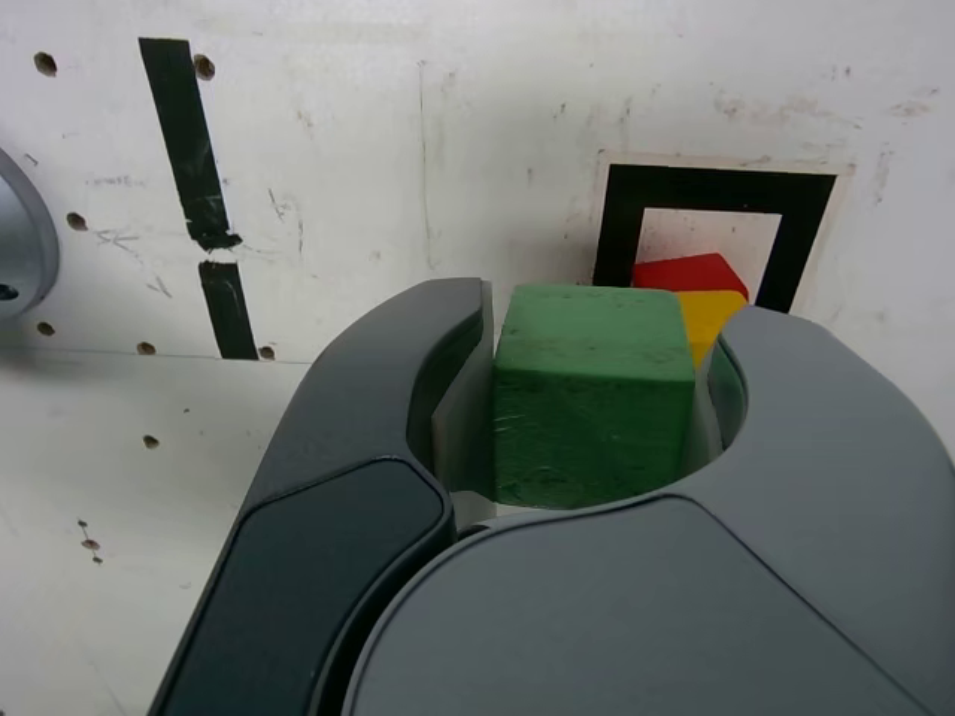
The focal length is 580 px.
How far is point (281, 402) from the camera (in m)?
0.32
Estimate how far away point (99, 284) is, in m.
0.29
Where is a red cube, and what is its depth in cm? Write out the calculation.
Location: (684, 273)
Edges: (634, 264), (739, 278)
Apparent span = √((739 − 634)² + (278 − 264)²) = 106 px
Physical span ≈ 4.6 cm
Depth = focal length × physical span / apparent span = 580 × 4.6 / 106 = 25.2 cm
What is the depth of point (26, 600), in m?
0.43
